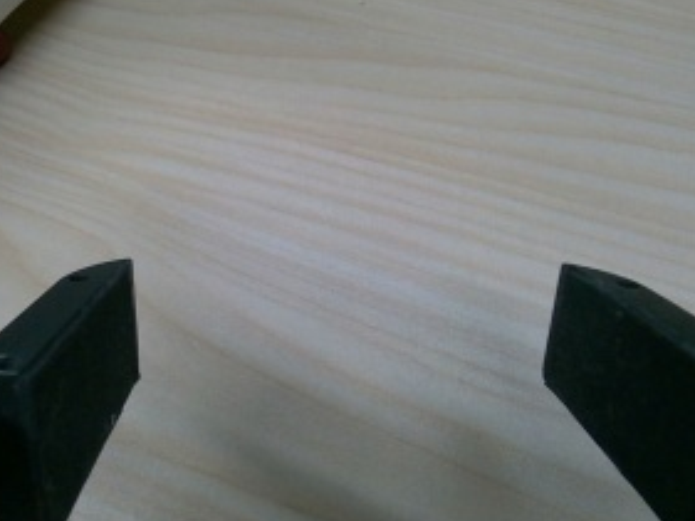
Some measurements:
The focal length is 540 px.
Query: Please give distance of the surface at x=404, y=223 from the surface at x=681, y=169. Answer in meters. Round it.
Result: 0.08 m
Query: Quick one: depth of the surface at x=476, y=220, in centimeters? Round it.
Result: 15 cm
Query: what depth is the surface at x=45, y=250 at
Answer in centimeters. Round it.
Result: 14 cm
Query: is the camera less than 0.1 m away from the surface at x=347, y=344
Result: no
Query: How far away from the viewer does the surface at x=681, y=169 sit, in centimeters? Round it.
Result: 16 cm
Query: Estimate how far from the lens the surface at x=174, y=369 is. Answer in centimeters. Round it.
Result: 13 cm
